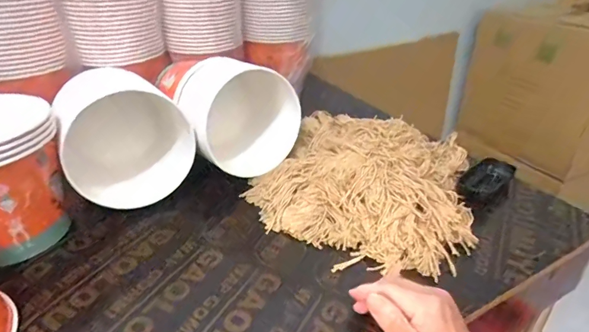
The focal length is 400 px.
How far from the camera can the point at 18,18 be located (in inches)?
25.34

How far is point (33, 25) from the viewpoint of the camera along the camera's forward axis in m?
0.651

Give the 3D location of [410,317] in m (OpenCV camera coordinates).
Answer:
(0.102, 0.133, 0.349)

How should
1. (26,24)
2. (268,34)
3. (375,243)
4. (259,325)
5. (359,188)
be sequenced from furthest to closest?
(268,34) → (26,24) → (359,188) → (375,243) → (259,325)

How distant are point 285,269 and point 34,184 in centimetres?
30.6

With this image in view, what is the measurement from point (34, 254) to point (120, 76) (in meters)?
0.267

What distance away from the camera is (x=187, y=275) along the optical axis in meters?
0.454

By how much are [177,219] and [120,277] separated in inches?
4.36

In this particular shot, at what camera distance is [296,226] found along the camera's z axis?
1.705ft

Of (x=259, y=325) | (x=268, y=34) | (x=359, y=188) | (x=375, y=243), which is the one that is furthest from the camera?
(x=268, y=34)

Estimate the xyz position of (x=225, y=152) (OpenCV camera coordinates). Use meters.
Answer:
(-0.134, -0.026, 0.771)

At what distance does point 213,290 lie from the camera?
1.444 feet

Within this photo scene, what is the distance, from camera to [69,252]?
50.8 cm

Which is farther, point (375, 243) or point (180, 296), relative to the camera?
point (375, 243)

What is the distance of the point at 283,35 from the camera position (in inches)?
32.21

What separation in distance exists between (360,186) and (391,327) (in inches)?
8.48

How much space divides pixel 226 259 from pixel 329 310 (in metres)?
0.141

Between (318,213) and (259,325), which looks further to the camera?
(318,213)

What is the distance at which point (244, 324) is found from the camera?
1.324ft

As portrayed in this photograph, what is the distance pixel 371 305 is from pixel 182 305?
19.7 cm

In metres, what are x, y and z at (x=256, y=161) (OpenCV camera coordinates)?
(-0.061, -0.007, 0.643)

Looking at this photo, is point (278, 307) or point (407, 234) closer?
point (278, 307)

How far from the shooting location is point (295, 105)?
61.7 centimetres
